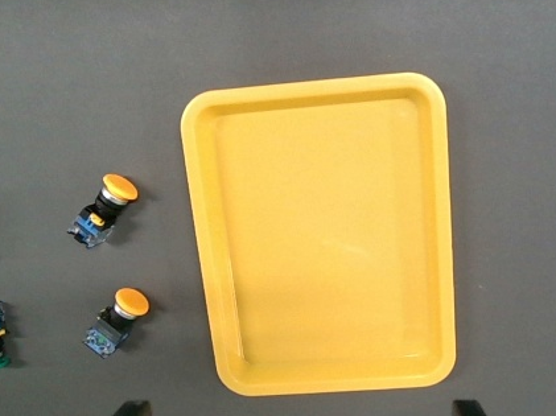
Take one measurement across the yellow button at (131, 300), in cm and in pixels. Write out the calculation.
Real size ≈ 3.9 cm
Opposite edges: (116, 293), (148, 309)
Apparent size = sqrt((148 - 116)^2 + (309 - 293)^2) = 36 px
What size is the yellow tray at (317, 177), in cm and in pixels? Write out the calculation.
Real size ≈ 32.9 cm
Opposite edges: (310, 82), (332, 389)
Apparent size = sqrt((332 - 310)^2 + (389 - 82)^2) = 308 px
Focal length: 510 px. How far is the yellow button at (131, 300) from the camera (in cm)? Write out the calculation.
Depth = focal length * real size / apparent size = 510 * 3.9 / 36 = 55.2 cm
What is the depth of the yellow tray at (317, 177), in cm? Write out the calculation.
Depth = focal length * real size / apparent size = 510 * 32.9 / 308 = 54.5 cm
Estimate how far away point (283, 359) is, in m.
0.596
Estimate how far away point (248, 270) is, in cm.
57.4
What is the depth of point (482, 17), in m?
0.504
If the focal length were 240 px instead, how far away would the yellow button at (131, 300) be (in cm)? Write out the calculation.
Depth = focal length * real size / apparent size = 240 * 3.9 / 36 = 26.0 cm
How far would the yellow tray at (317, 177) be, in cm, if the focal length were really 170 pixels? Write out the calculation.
Depth = focal length * real size / apparent size = 170 * 32.9 / 308 = 18.2 cm
